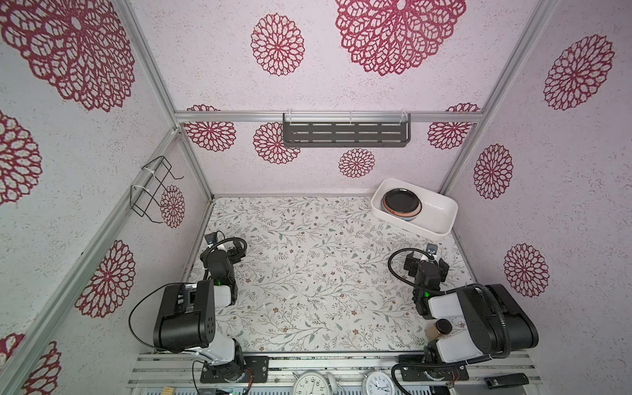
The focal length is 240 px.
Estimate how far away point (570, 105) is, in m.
0.65
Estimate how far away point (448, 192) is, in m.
1.24
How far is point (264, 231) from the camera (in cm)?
110.6
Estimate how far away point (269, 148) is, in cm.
108.5
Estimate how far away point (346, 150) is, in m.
1.11
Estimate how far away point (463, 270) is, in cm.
98.0
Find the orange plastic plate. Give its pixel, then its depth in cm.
(419, 208), 111.9 cm
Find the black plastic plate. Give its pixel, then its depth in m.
(401, 199), 1.139 m
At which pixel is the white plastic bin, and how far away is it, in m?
(438, 214), 1.161 m
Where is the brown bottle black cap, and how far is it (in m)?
(444, 327), 0.735 m
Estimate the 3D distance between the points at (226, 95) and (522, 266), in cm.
118.6
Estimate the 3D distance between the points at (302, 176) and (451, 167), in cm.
71.1
